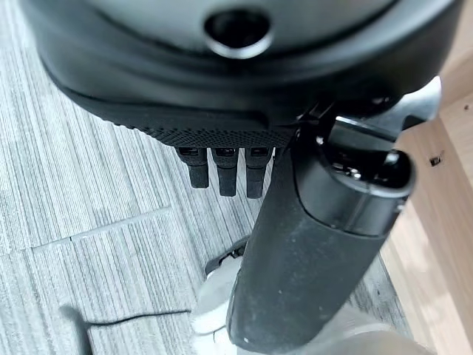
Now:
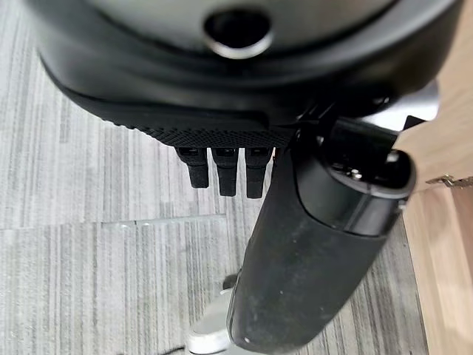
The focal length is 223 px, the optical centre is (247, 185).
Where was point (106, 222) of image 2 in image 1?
[37, 246]
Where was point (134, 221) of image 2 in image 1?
[69, 237]
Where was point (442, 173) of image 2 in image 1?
hidden
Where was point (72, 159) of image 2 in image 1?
out of view
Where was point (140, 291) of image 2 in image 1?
[96, 309]
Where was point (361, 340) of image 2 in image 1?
hidden
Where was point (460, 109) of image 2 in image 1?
hidden
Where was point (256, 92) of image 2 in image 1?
on the gripper
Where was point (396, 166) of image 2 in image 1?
on the gripper
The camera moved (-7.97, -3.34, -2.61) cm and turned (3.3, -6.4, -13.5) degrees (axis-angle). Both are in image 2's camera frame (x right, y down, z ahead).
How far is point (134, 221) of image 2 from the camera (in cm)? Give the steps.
In image 1: (69, 237)
Lens distortion: small
Without the rotation = (69, 237) rotated by (-3.3, 6.4, 13.5) degrees = (97, 208)
Shift in x = 97 - 134 = -37 px
Pixels from centre = 97 - 247 = -150 px
Depth = (focal length * move right - pixels from centre * move ahead) / shift = (223 * (-7.97) - (-150) * (-2.61)) / (-37) = (-1777.31 - 391.5) / (-37) = -2168.81 / (-37) = 58.6 cm
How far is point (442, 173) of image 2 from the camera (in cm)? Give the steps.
In image 1: hidden, so can't triangulate
Depth by eye ≈ 49.1 cm
